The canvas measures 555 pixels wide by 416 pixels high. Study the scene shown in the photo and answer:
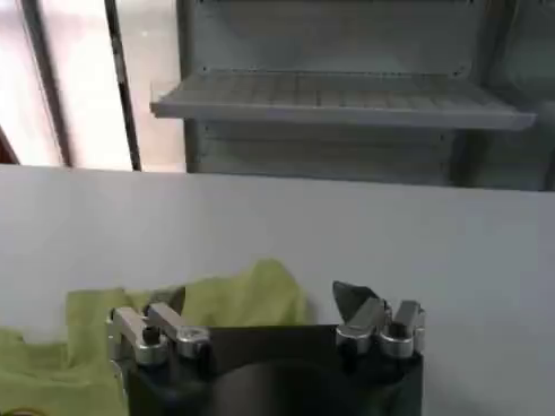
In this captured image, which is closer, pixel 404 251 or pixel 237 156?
pixel 404 251

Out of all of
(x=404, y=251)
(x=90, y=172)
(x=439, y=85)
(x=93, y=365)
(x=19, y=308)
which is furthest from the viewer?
(x=439, y=85)

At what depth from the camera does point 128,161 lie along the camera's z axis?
66.23 inches

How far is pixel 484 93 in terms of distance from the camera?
1047 mm

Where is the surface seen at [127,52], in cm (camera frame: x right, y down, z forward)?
(-59.5, -61.3, 144.5)

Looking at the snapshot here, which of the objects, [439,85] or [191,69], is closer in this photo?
[439,85]

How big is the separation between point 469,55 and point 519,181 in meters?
0.435

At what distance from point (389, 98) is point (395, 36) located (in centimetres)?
29.7

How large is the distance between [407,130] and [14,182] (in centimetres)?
113.6

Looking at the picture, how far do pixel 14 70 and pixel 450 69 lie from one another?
1.725 m

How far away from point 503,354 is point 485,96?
97.3cm

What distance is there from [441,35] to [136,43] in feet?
3.542

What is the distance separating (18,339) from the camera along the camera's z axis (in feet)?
0.685

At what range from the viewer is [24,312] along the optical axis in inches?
8.93

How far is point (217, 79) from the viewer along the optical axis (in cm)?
112.3

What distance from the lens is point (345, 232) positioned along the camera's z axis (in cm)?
32.2

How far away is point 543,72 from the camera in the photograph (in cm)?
114.0

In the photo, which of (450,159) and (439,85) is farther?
(450,159)

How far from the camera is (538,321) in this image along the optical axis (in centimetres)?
23.9

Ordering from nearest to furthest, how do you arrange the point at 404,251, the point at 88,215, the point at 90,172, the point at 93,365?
the point at 93,365
the point at 404,251
the point at 88,215
the point at 90,172

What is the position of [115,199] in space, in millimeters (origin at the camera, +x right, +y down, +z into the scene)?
(-161, -8, 362)

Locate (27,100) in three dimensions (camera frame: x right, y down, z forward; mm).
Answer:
(-1126, -487, 1611)

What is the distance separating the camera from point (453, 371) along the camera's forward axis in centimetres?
20.4
